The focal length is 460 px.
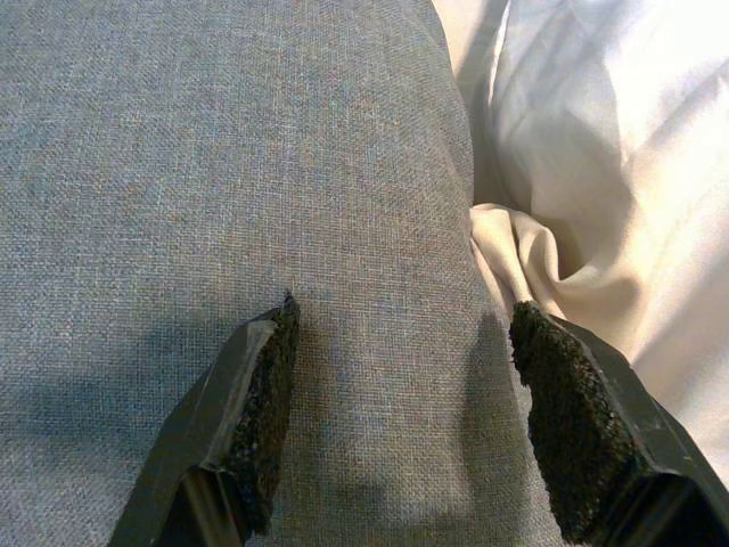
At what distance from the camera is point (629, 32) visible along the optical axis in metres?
0.15

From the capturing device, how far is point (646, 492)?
6.6cm

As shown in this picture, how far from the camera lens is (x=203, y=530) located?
65 millimetres

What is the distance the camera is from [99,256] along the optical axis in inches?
4.15

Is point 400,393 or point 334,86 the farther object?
point 334,86

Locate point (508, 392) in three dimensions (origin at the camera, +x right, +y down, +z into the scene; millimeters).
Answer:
(39, 32, 119)

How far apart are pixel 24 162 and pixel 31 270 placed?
0.03 m

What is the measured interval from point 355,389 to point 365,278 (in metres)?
0.03

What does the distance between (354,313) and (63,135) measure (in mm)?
86

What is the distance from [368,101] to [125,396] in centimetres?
10.0

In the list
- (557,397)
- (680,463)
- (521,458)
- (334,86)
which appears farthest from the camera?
(334,86)

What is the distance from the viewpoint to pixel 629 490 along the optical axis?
6.7 centimetres

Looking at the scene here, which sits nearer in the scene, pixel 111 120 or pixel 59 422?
pixel 59 422

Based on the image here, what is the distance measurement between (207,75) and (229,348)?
0.270 feet

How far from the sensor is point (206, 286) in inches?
4.23

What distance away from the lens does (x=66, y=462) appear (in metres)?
0.10

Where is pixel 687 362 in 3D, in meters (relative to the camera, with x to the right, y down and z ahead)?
(0.084, 0.025, 0.117)

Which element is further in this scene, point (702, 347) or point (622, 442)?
point (702, 347)

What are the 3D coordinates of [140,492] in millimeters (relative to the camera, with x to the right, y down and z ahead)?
(-30, 31, 63)

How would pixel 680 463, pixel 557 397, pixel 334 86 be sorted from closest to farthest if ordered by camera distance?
1. pixel 680 463
2. pixel 557 397
3. pixel 334 86

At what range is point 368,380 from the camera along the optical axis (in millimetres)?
108

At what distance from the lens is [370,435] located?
0.10m

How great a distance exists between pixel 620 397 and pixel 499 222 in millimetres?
102
